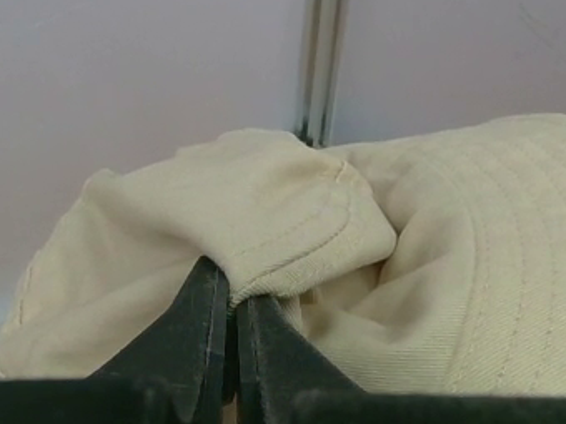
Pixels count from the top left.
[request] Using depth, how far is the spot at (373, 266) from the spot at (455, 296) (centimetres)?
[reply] 2.1
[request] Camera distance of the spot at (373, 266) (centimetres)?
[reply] 15.2
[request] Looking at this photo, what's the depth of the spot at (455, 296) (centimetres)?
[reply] 13.8
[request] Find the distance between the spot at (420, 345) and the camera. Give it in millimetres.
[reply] 132
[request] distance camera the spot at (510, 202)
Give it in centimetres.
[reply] 16.0
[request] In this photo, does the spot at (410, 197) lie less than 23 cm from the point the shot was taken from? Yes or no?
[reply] Yes
